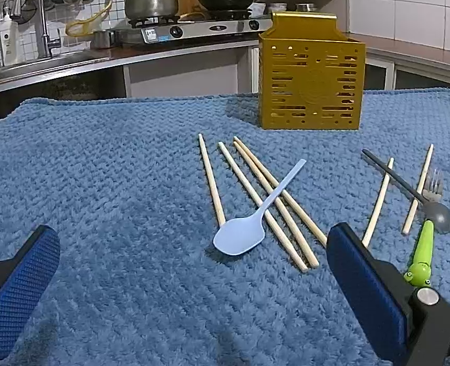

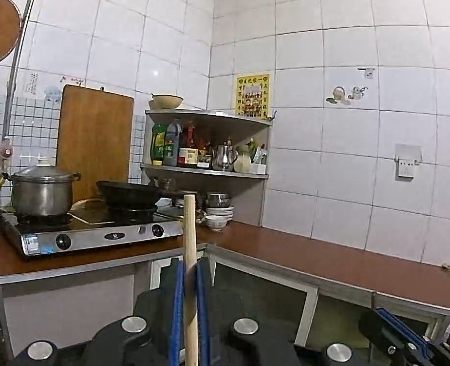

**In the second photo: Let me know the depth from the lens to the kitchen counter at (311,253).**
About 1.324 meters.

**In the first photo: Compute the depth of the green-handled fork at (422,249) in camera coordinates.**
That's 0.220 meters.

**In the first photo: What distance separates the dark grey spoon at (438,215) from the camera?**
The dark grey spoon at (438,215) sits about 0.250 meters away.

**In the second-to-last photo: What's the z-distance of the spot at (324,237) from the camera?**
Looks like 0.250 meters.

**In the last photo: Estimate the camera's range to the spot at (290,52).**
It's about 1.700 meters away.

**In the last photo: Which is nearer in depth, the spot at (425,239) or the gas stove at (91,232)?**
The gas stove at (91,232), by the look of it.

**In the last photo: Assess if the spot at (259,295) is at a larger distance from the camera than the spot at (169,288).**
Yes.

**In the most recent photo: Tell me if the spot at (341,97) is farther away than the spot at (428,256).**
Yes.

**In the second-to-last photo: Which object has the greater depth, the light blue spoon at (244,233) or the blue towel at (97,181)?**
It would be the blue towel.

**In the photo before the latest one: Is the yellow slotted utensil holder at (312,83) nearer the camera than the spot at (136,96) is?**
Yes.

